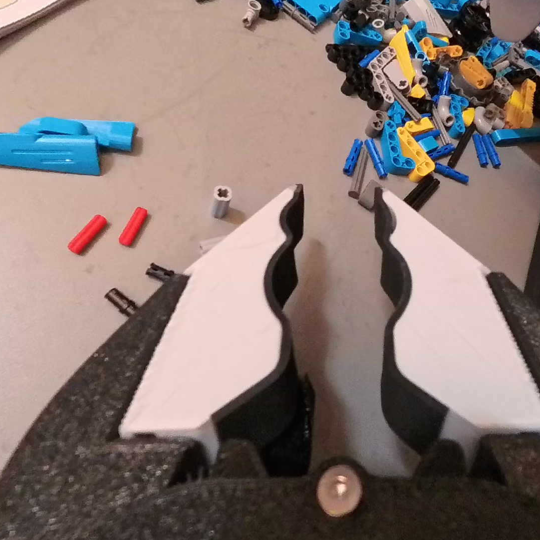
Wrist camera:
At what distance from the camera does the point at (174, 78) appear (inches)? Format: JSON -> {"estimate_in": 7.8}
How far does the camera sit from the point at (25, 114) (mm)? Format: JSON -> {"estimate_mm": 175}
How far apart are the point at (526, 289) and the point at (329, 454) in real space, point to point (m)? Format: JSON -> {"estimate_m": 0.139}
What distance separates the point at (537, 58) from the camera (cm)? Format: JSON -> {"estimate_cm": 28.5}
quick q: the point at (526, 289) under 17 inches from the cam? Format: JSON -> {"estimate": true}
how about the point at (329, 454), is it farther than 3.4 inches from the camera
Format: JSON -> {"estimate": true}
